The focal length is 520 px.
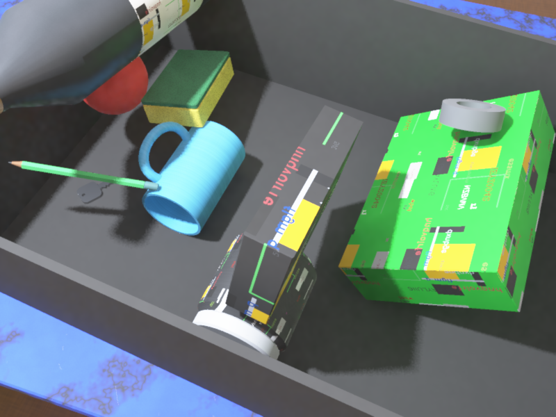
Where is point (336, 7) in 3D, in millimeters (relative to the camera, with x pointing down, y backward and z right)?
(-220, -565, 64)

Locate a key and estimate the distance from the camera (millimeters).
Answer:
(91, 191), 596 millimeters

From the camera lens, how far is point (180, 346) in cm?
38.4

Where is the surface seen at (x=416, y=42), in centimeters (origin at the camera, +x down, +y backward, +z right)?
(-17.9, -55.9, 15.0)

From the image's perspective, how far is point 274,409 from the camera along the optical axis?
1.398ft

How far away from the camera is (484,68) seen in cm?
55.0

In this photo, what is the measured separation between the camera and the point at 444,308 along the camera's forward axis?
1.736 feet

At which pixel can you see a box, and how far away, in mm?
[290, 215], 365 mm

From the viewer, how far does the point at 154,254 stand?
558mm

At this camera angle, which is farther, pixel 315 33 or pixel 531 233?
pixel 315 33

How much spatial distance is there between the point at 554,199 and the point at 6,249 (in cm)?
56.9

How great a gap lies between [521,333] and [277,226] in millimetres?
313

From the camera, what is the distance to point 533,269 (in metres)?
0.55

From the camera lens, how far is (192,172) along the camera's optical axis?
0.53 meters

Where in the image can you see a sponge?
[188,87]

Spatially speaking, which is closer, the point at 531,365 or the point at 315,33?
the point at 531,365

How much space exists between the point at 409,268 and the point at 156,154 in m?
0.34

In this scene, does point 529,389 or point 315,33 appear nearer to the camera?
point 529,389

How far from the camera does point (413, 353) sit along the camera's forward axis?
50.4cm

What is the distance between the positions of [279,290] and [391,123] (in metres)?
0.36
